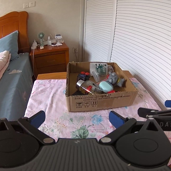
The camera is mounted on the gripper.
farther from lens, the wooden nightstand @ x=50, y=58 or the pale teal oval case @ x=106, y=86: the wooden nightstand
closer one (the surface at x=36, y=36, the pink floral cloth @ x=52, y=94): the pink floral cloth @ x=52, y=94
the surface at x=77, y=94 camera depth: 361 mm
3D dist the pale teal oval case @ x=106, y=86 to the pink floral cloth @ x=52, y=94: 220 mm
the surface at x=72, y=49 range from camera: 1546 mm
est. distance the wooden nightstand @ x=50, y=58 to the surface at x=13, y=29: 686 mm
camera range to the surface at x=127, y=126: 77 mm
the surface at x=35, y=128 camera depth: 68 mm
